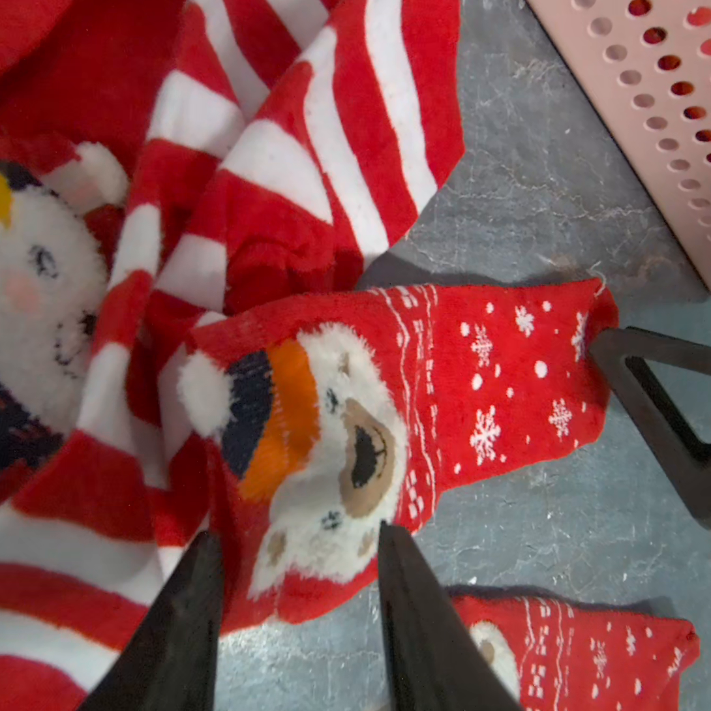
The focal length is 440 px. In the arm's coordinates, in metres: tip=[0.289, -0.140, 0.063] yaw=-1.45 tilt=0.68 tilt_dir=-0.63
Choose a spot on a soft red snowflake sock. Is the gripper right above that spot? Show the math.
Soft red snowflake sock: at (574, 659)
Going straight down, the gripper lands at: (288, 552)
Gap right in the image ~ 0.184 m
Gap up in the image ~ -0.112 m
Image right, in the arm's axes = (cos(yaw), sin(yaw)) = (cos(-1.45), sin(-1.45)) = (0.121, -0.993)
Image up, in the arm's axes = (-sin(yaw), cos(yaw)) = (0.993, 0.121)
Move = gap right * image right + gap up * image up = 0.184 * (0.121, -0.993) + (-0.112) * (0.993, 0.121) = (-0.089, -0.196) m
Goal = tip + move = (0.289, -0.140) + (-0.089, -0.196) = (0.200, -0.336) m
Distance to move = sqrt((-0.089)**2 + (-0.196)**2) = 0.215 m
Lined up (within 0.02 m)? 0.215 >= 0.02, so no
